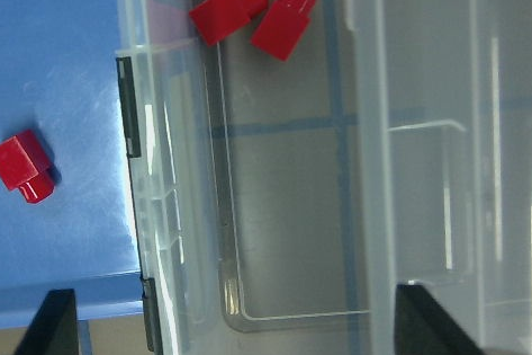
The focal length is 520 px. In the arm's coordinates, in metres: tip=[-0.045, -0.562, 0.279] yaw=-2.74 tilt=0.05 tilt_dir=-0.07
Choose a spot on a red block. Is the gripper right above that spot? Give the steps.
Red block: pixel (20, 161)
Going straight down, the gripper lands at: (225, 149)
Error right in the image: about -0.166 m
Error up in the image: about -0.004 m
Image right, in the arm's axes = (cos(yaw), sin(yaw)) = (cos(-2.74), sin(-2.74)) = (-0.920, -0.391)
Image up, in the arm's axes = (-sin(yaw), cos(yaw)) = (0.391, -0.920)
Move = error right * image right + error up * image up = -0.166 * (-0.920, -0.391) + (-0.004) * (0.391, -0.920) = (0.151, 0.069) m
New position = tip + move = (-0.045, -0.562) + (0.151, 0.069) = (0.106, -0.493) m
Length of the move = sqrt(0.151^2 + 0.069^2) = 0.166 m
Lined up (within 0.02 m)? 0.166 >= 0.02, so no
